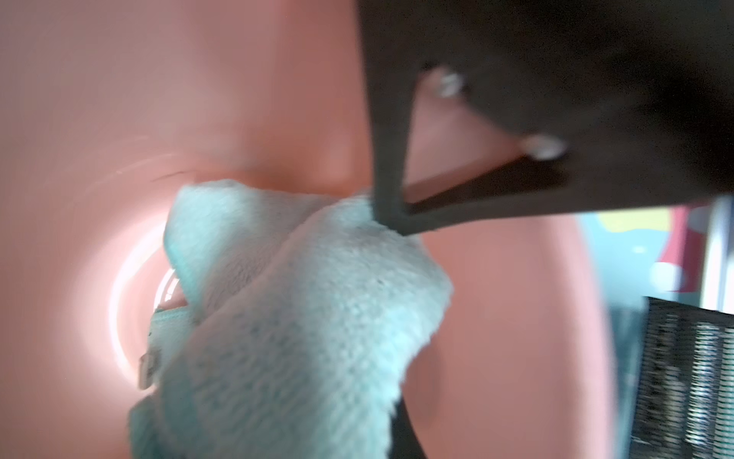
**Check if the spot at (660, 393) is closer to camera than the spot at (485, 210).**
No

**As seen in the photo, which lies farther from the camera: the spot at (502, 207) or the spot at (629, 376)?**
The spot at (629, 376)

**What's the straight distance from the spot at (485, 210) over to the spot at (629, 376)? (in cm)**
Approx. 49.8 cm

